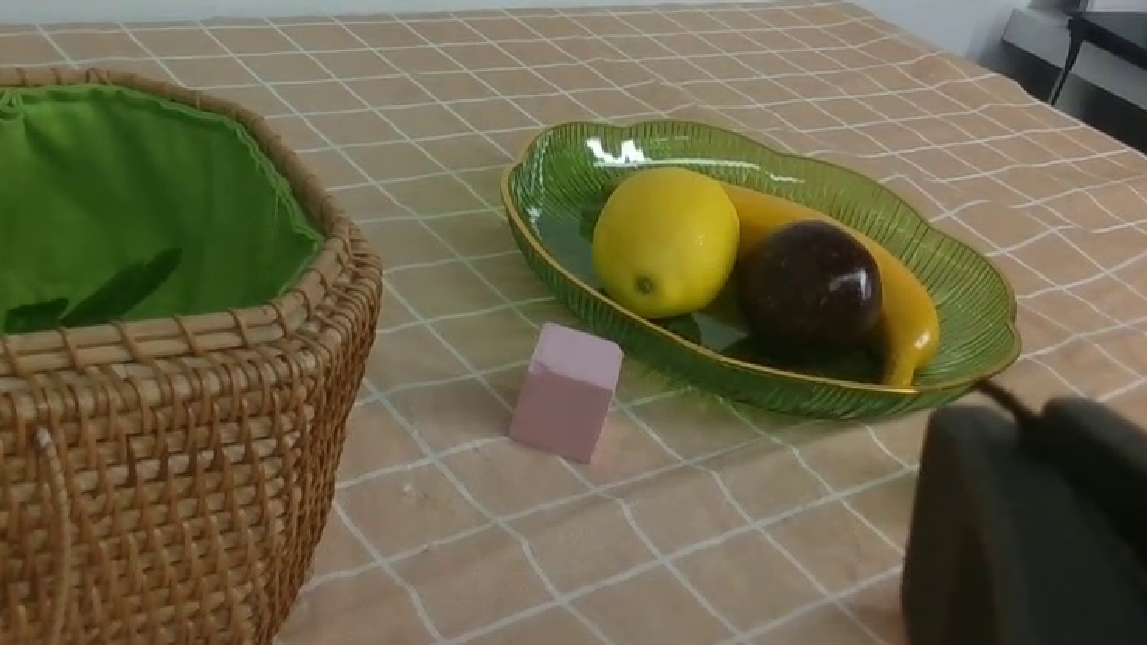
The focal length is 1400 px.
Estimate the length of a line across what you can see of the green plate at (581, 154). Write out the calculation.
Real span ≈ 23.3 cm
Opposite edges: (504, 192), (1015, 357)
Span in the image = √((1015 − 504)² + (357 − 192)²) = 537 px
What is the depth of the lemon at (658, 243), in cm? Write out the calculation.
Real span ≈ 6.3 cm
Opposite edges: (593, 243), (738, 243)
Span in the image = 738 − 593 = 145 px
Depth = focal length × real span ÷ span in the image = 1400 × 6.3 ÷ 145 = 60.8 cm
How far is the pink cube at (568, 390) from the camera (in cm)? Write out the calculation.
Real span ≈ 4.6 cm
Opposite edges: (548, 450), (587, 334)
Span in the image = √((587 − 548)² + (450 − 334)²) = 122 px
Depth = focal length × real span ÷ span in the image = 1400 × 4.6 ÷ 122 = 52.8 cm
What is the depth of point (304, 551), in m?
0.408
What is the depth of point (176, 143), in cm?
43.6
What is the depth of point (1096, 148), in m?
1.012
